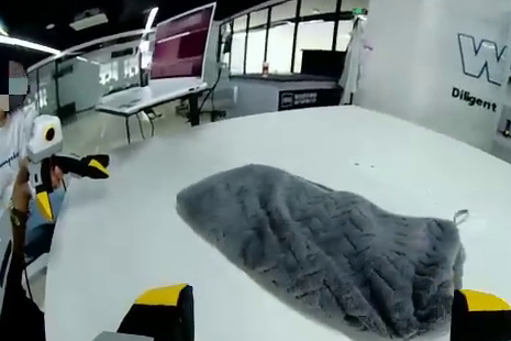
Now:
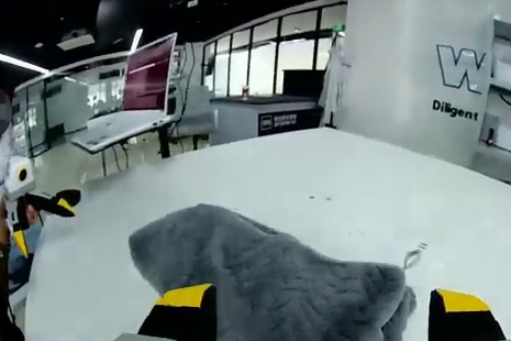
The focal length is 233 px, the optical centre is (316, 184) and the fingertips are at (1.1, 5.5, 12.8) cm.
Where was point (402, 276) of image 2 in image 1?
[457, 230]
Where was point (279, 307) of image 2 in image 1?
[360, 253]
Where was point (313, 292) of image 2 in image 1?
[388, 239]
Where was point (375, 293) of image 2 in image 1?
[436, 242]
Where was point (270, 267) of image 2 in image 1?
[339, 219]
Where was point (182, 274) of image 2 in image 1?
[247, 228]
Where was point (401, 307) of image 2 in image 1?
[458, 257]
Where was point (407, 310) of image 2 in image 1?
[461, 261]
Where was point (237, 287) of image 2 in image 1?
[312, 237]
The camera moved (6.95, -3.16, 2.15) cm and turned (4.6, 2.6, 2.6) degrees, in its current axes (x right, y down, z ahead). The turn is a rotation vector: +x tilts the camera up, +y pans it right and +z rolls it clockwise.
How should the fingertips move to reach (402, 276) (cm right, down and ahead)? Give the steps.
Match in image 1: (457, 230)
Lens distortion: too large to triangulate
Estimated depth: about 22.3 cm
Right of the camera: about 9.2 cm
Down from the camera: about 9.8 cm
From the fingertips = (right, down, depth) - fingertips = (9.2, 9.8, 22.3) - (1.1, 5.5, 12.8) = (8.1, 4.3, 9.5) cm
Between the fingers? no
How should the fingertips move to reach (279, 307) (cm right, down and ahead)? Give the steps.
Match in image 1: (360, 253)
Lens distortion: too large to triangulate
Estimated depth: about 18.9 cm
Right of the camera: about -3.4 cm
Down from the camera: about 11.1 cm
From the fingertips = (right, down, depth) - fingertips = (-3.4, 11.1, 18.9) - (1.1, 5.5, 12.8) = (-4.5, 5.6, 6.1) cm
Between the fingers? no
